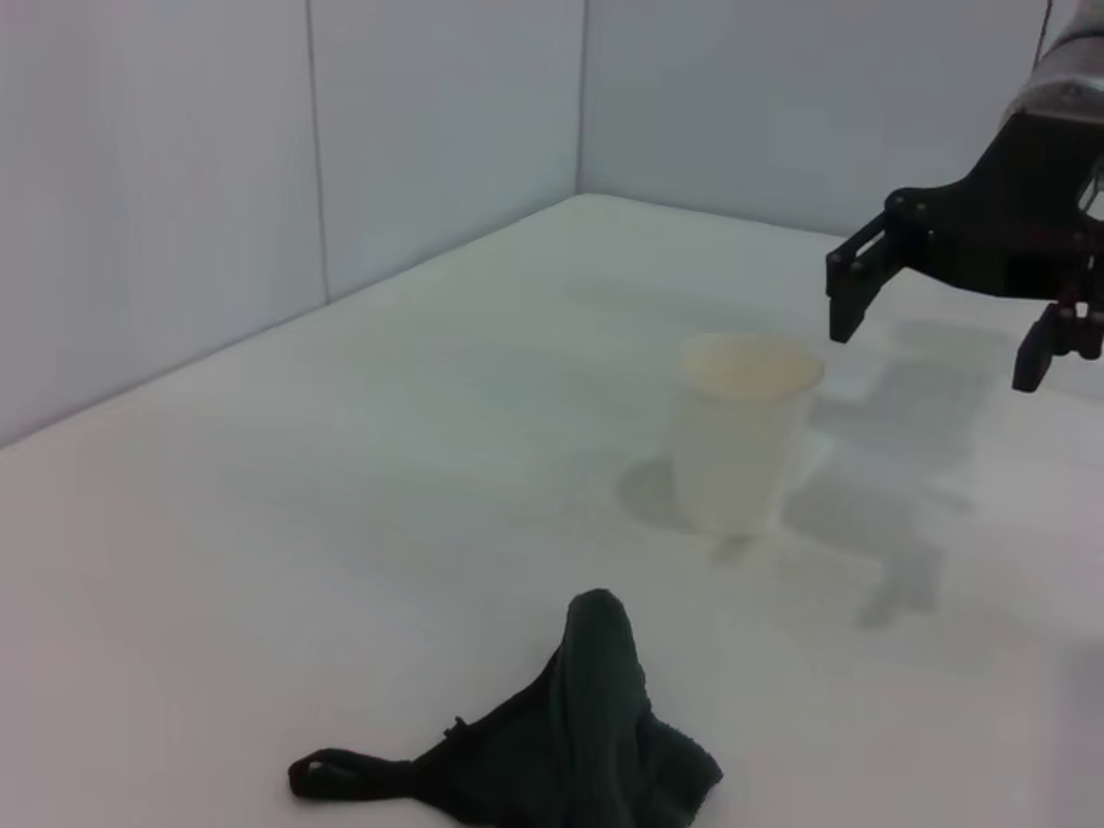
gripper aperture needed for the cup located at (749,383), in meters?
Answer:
Approx. 0.056 m
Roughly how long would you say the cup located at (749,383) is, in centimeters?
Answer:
Approx. 9.7 cm
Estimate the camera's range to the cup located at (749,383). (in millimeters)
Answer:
Approx. 502 mm
